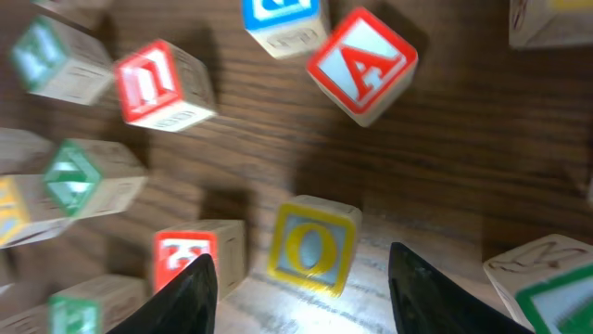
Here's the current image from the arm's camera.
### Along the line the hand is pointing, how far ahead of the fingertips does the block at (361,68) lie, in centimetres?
Around 3.9 centimetres forward.

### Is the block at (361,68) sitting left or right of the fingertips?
I'd say right.

